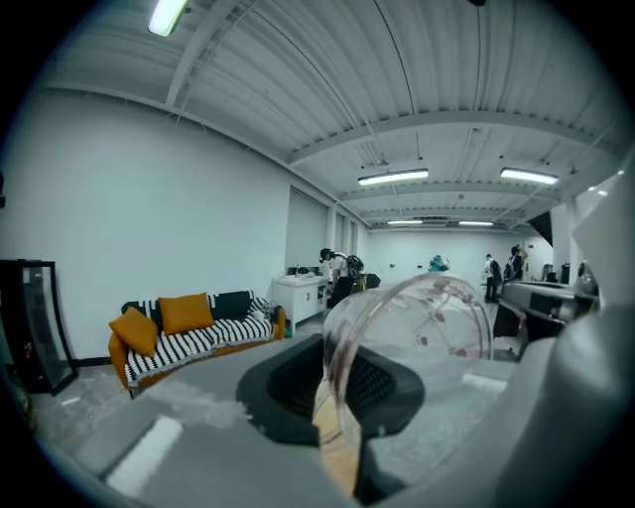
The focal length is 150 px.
In this picture, how far from the camera is the point at (306, 234)?
A. 10.6 feet
B. 19.8 feet
Answer:
A.
How far apart are the point at (301, 183) and the point at (286, 244) in real space, point to point?
A. 2.9 feet
B. 4.2 feet
C. 1.4 feet
D. 2.0 feet
Answer:
B.
Depth of the point at (339, 210) from the viewer?
A. 7.6 feet
B. 14.0 feet
Answer:
B.
